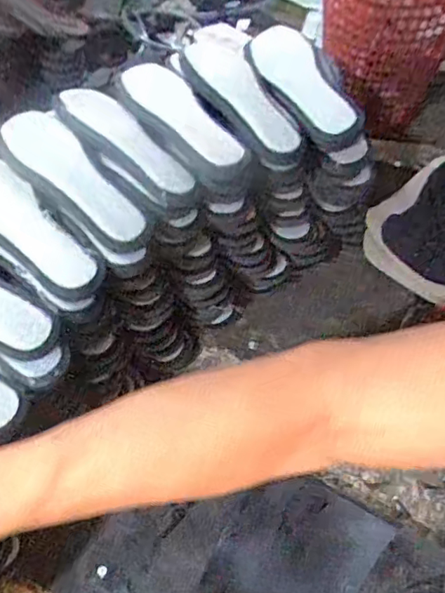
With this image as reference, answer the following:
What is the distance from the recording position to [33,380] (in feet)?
1.594

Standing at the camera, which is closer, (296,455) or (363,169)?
(296,455)

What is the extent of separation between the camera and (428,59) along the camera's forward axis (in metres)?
0.958

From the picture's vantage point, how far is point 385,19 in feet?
2.857

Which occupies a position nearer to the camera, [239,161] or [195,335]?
[239,161]

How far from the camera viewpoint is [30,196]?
1.948ft

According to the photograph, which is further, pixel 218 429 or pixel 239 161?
pixel 239 161

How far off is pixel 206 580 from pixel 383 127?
0.824m

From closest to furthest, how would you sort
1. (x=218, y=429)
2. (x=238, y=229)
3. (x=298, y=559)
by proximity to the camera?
(x=218, y=429) → (x=298, y=559) → (x=238, y=229)

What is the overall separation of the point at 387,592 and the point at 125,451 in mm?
429

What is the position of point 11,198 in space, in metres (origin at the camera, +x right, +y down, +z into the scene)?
(-0.230, -0.097, 0.593)

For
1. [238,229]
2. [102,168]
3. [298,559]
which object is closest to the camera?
[298,559]

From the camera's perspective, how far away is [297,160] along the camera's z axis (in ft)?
2.272

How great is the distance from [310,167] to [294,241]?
0.102 m

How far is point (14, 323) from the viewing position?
494 millimetres

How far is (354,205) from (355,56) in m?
0.259

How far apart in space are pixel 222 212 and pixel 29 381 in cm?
30.9

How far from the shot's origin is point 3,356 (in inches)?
19.29

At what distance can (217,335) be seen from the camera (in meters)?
0.740

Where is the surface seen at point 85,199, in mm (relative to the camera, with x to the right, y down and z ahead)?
(-148, -94, 592)

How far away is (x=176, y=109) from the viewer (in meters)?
0.684

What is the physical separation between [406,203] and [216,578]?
0.625 m

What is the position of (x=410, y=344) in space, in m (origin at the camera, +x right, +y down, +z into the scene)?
(0.098, 0.029, 0.283)
